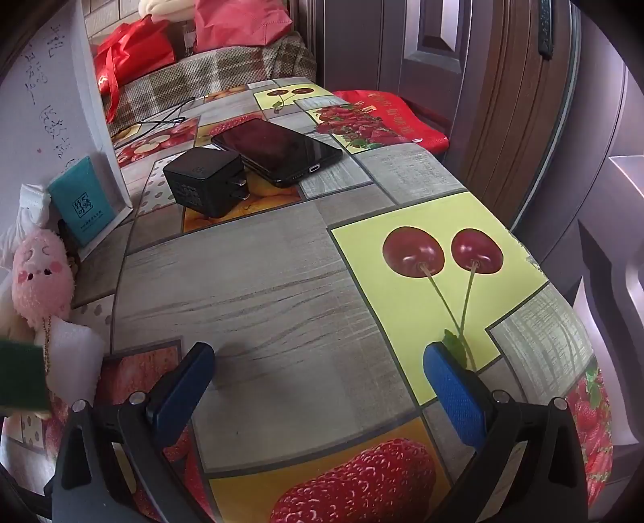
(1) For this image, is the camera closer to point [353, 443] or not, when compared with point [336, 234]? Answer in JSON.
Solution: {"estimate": true}
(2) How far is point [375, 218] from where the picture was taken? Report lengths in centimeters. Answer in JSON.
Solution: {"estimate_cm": 16.2}
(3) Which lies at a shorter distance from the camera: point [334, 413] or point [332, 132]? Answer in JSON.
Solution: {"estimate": "point [334, 413]"}
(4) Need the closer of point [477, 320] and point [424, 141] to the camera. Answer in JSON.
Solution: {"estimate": "point [477, 320]"}
